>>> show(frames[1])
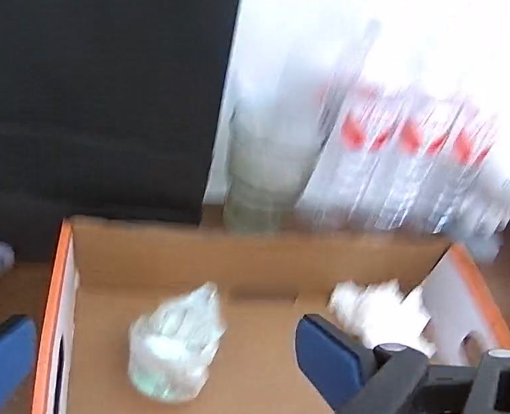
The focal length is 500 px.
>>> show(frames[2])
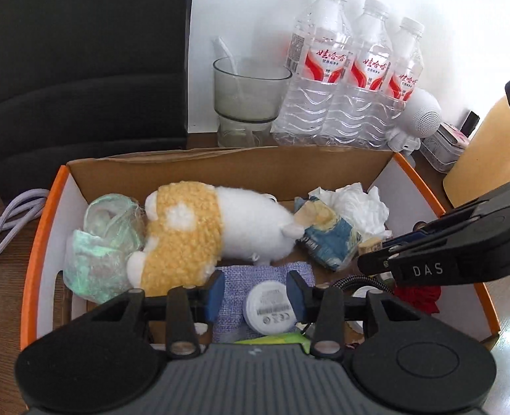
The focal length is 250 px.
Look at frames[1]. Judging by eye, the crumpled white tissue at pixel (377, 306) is 39.5 centimetres from the camera.
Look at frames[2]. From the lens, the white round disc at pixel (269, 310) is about 15.8 centimetres away.
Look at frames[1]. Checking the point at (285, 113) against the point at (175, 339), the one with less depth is the point at (175, 339).
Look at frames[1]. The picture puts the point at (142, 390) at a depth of 30.4 centimetres.
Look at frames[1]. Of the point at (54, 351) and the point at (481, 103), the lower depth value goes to the point at (54, 351).
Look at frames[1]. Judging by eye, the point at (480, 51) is 44.0 centimetres from the camera.
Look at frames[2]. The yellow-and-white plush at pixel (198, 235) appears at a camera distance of 15.5 centimetres.
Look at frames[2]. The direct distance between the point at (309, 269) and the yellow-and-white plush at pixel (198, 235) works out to 9.6 centimetres.
